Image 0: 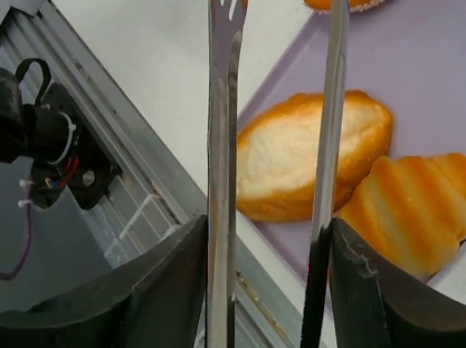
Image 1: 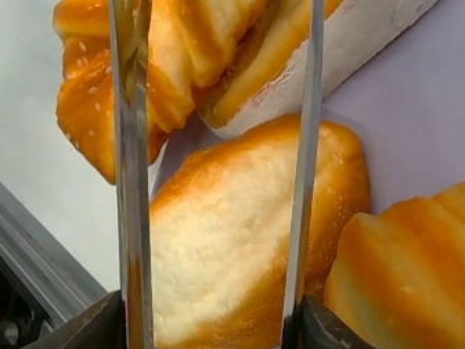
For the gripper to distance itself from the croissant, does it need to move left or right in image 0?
Left

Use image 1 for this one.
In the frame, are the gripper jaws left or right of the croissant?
Left

